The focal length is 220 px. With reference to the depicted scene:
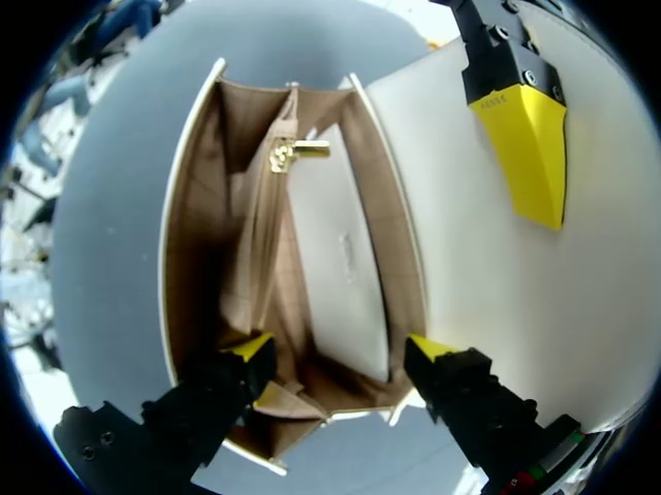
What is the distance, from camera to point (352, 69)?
24.9 centimetres

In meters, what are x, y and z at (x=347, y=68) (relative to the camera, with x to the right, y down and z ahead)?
(0.009, -0.290, 0.245)

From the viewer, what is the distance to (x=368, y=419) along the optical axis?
20.6 centimetres

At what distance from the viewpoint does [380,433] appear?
0.21 meters

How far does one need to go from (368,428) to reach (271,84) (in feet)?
1.43

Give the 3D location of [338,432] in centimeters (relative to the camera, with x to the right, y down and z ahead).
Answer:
(-0.4, 19.8, 19.0)

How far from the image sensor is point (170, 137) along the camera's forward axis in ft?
0.50

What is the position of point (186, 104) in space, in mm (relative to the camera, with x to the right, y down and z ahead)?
(-176, -174, 157)

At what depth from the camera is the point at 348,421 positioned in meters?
0.20

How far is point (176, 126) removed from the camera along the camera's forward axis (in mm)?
153

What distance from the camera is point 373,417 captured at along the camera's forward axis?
208 mm

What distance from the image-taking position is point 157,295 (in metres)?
0.14

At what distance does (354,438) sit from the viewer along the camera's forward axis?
0.20 metres
